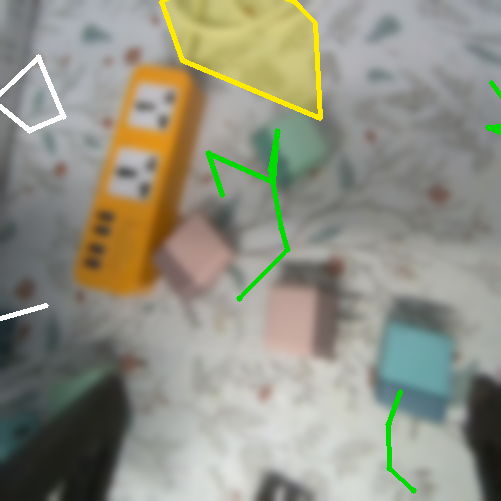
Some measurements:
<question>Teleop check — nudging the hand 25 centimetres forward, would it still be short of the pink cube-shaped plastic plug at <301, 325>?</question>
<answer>no</answer>
